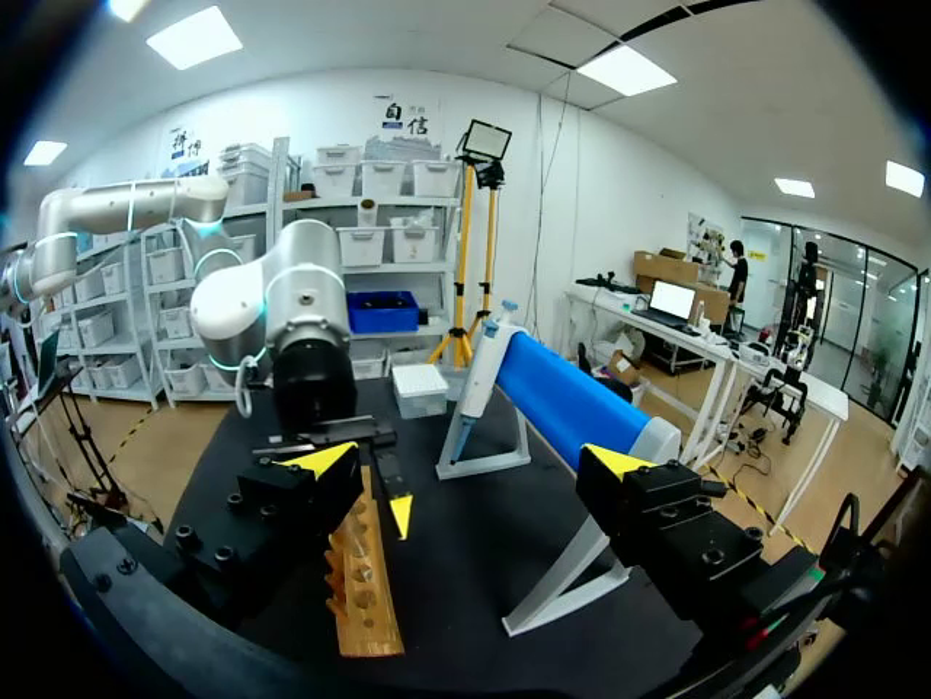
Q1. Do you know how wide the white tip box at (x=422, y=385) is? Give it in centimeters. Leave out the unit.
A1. 11.7

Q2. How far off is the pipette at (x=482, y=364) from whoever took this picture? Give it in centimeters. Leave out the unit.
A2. 35.0

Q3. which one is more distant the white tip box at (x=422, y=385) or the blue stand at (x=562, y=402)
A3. white tip box

